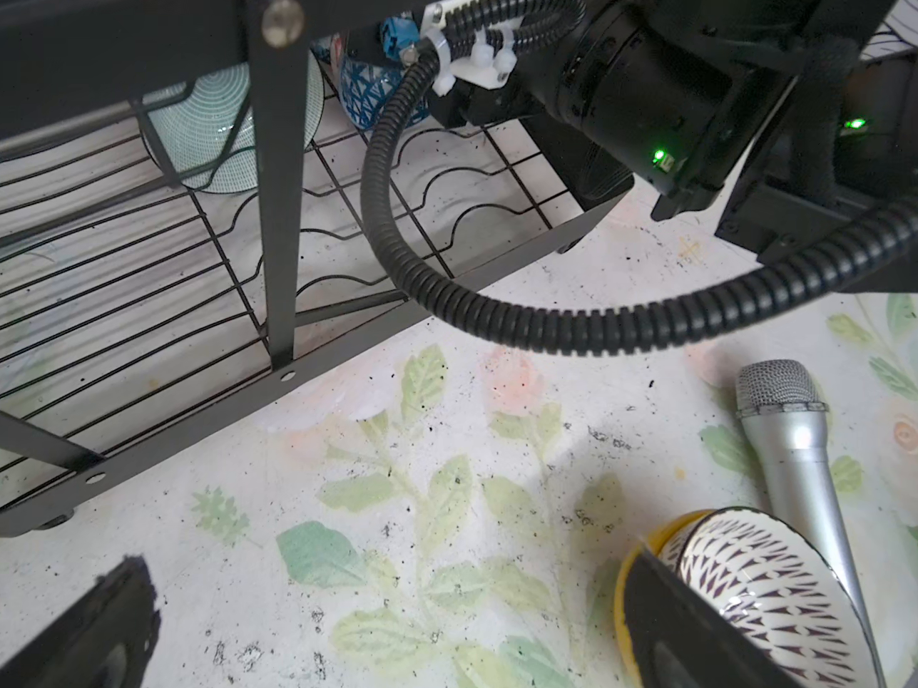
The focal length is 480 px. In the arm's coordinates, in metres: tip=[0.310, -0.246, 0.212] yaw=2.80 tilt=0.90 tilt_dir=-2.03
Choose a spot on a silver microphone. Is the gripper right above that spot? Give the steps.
Silver microphone: pixel (782, 410)
Going straight down, the gripper lands at: (334, 560)
Gap right in the image ≈ 0.284 m
Gap up in the image ≈ 0.080 m
Image right, in the arm's axes = (cos(yaw), sin(yaw)) = (cos(2.80), sin(2.80)) = (-0.942, 0.335)
Image up, in the arm's axes = (-sin(yaw), cos(yaw)) = (-0.335, -0.942)
Move = gap right × image right + gap up × image up = 0.284 × (-0.942, 0.335) + 0.080 × (-0.335, -0.942) = (-0.294, 0.020) m
New position = tip + move = (0.310, -0.246) + (-0.294, 0.020) = (0.016, -0.226) m
Distance to move = √((-0.294)² + 0.020²) = 0.295 m
Lined up (within 0.02 m)? 0.295 ≥ 0.02, so no
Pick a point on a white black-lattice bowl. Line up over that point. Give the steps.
White black-lattice bowl: pixel (739, 555)
Going straight down, the gripper lands at: (334, 560)
Gap right in the image ≈ 0.220 m
Gap up in the image ≈ 0.001 m
Image right, in the arm's axes = (cos(yaw), sin(yaw)) = (cos(2.80), sin(2.80)) = (-0.942, 0.335)
Image up, in the arm's axes = (-sin(yaw), cos(yaw)) = (-0.335, -0.942)
Move = gap right × image right + gap up × image up = 0.220 × (-0.942, 0.335) + 0.001 × (-0.335, -0.942) = (-0.208, 0.073) m
New position = tip + move = (0.310, -0.246) + (-0.208, 0.073) = (0.102, -0.173) m
Distance to move = √((-0.208)² + 0.073²) = 0.220 m
Lined up to begin with (within 0.02 m)? 0.220 ≥ 0.02, so no
